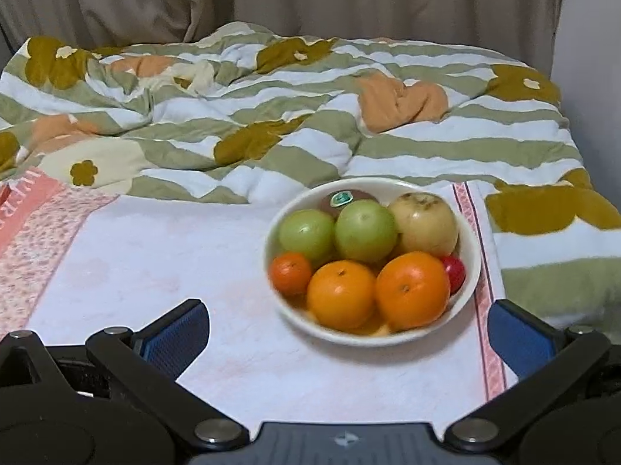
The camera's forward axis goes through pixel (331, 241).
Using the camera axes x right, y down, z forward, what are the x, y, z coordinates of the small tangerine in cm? [-4.5, 6.0, 36.1]
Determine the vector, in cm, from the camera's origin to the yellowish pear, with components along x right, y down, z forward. [7.0, 2.1, 37.9]
